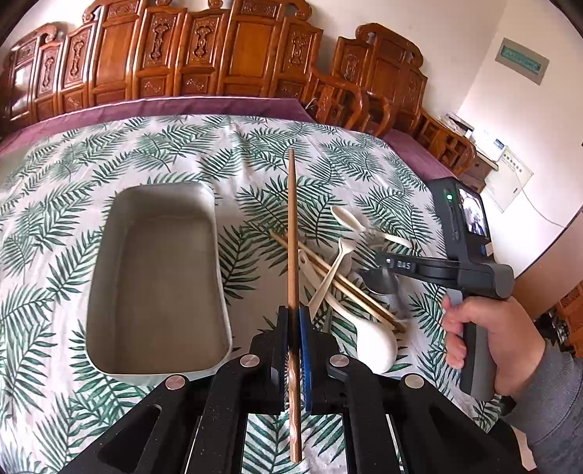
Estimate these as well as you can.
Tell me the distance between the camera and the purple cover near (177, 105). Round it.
32 in.
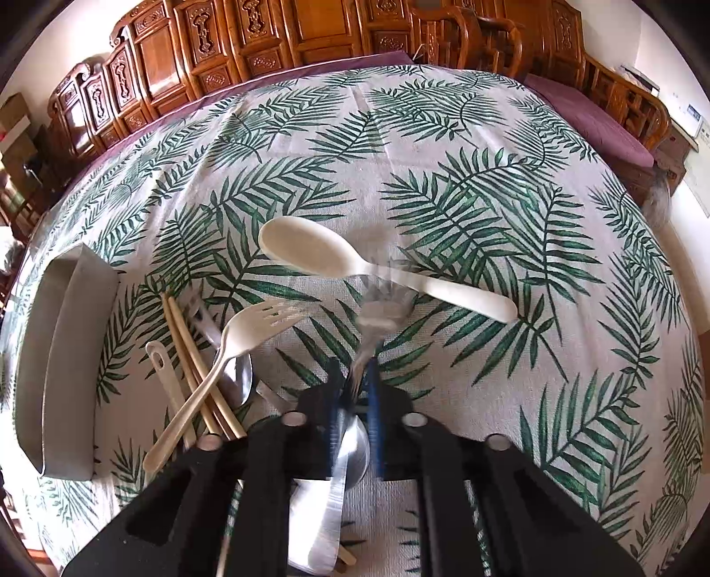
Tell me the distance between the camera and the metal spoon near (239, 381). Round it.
5 in.
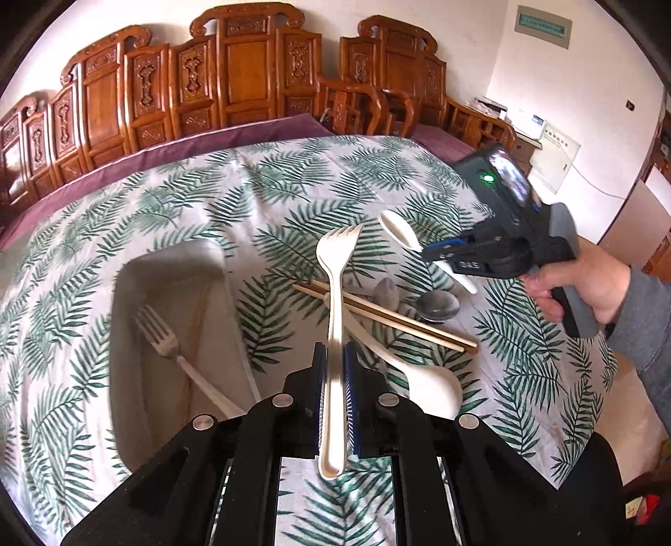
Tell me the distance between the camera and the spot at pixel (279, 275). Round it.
11 in.
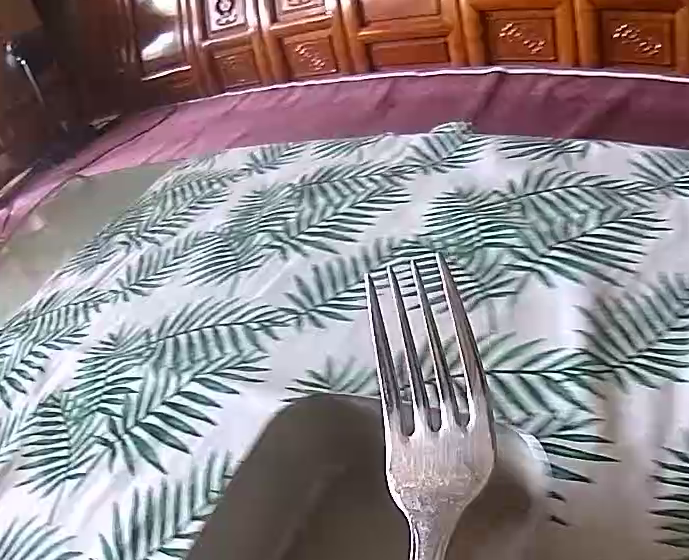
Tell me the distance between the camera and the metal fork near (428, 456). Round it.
5 in.
